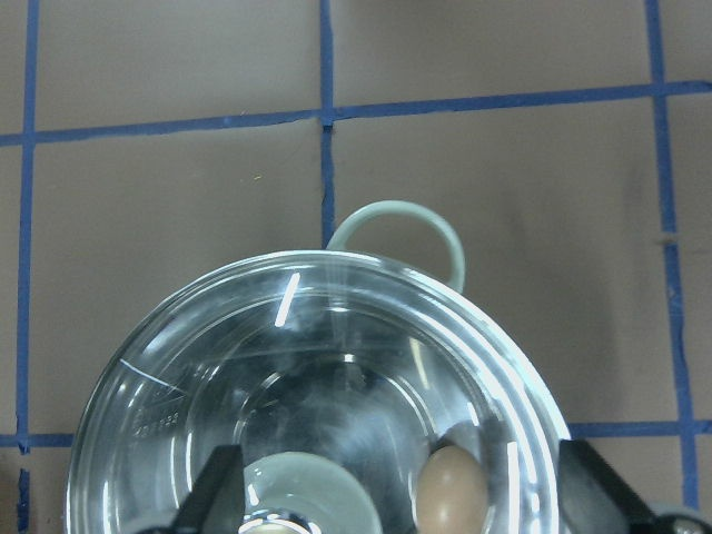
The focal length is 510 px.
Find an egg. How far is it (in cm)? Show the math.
Position in the image: (451, 492)
Opposite edges: (416, 490), (486, 490)
Apparent size = 486 - 416 = 70 px
Real size ≈ 4.0 cm
Depth = focal length * real size / apparent size = 510 * 4.0 / 70 = 29.1 cm
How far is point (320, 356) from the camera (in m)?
0.331
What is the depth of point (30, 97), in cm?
41.8
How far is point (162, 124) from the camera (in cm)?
40.5
